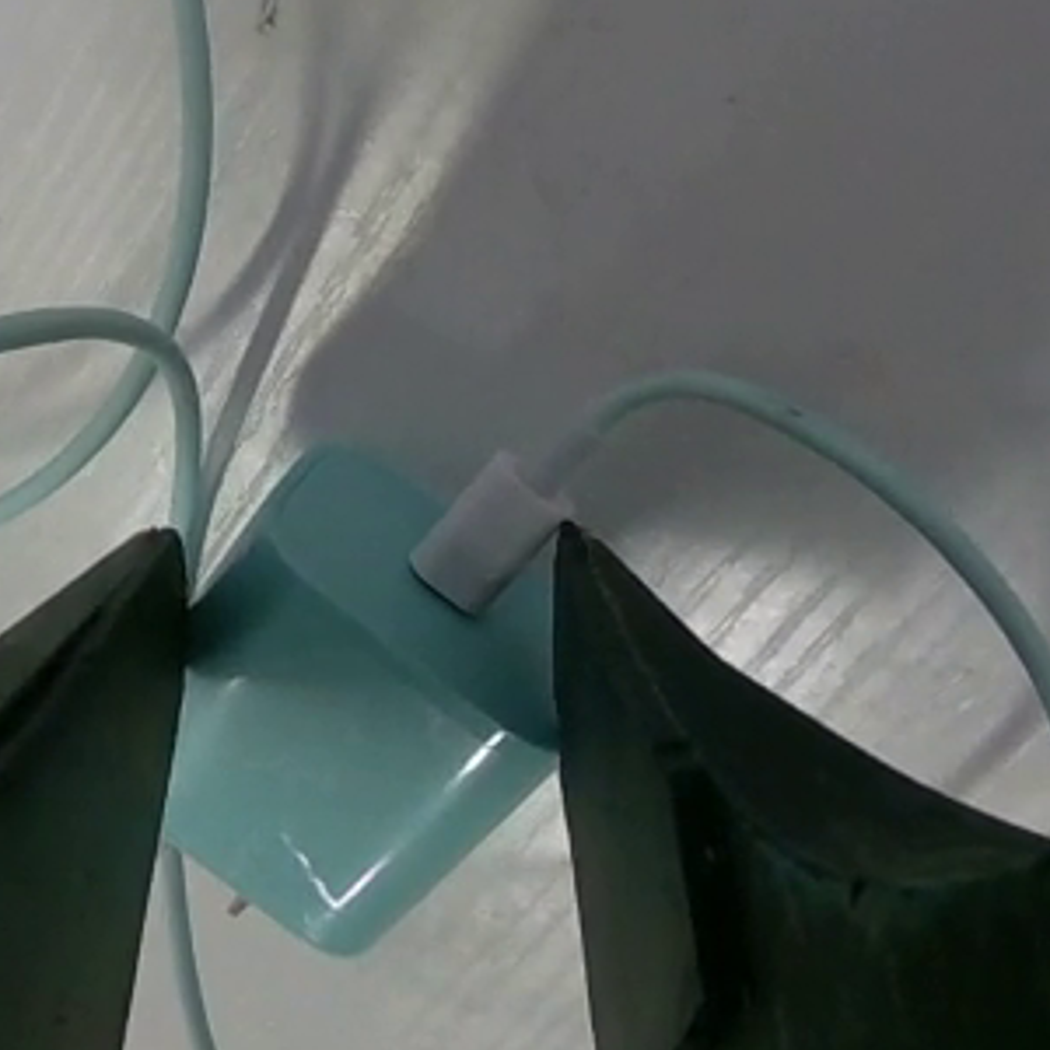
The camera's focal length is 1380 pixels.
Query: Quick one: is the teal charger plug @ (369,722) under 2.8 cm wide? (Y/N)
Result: N
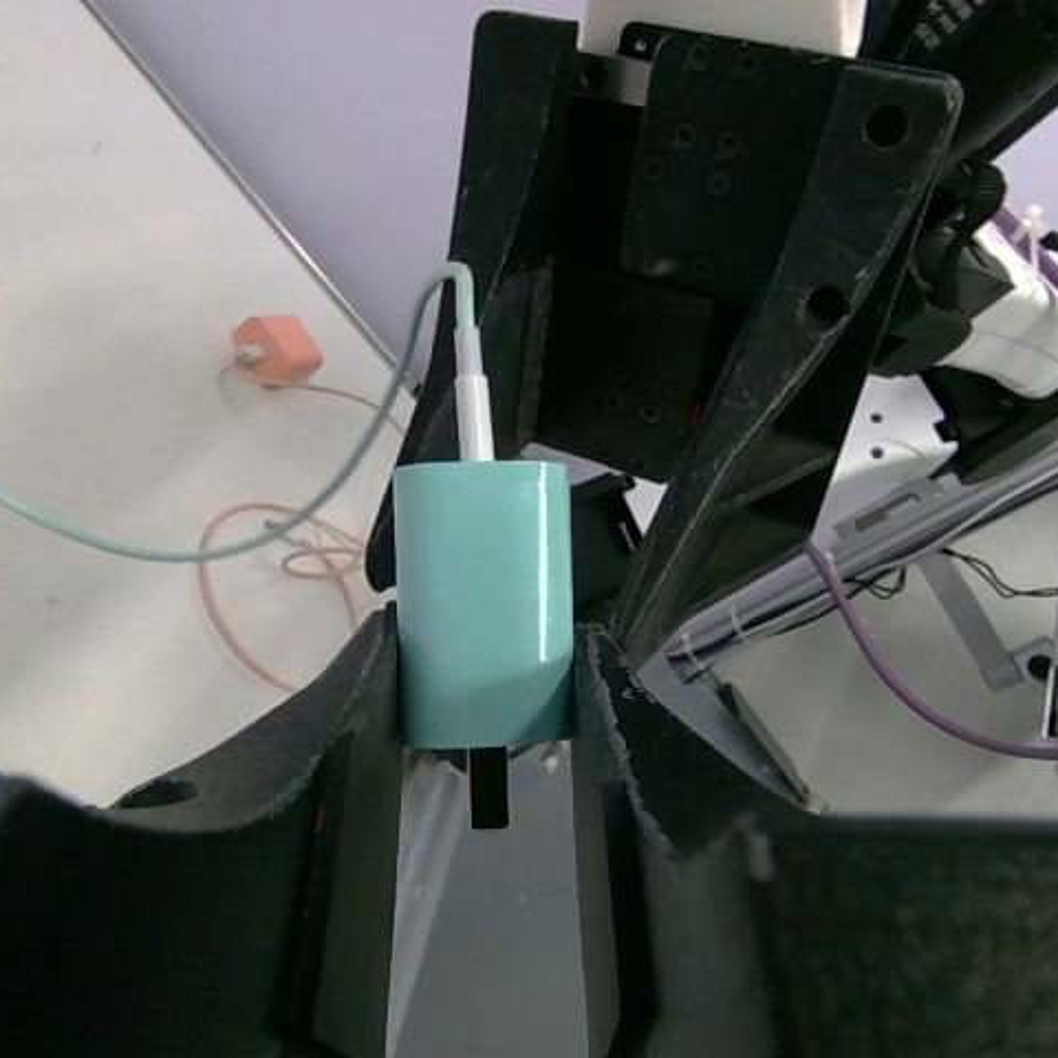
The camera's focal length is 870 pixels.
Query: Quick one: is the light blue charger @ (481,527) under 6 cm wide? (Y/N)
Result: Y
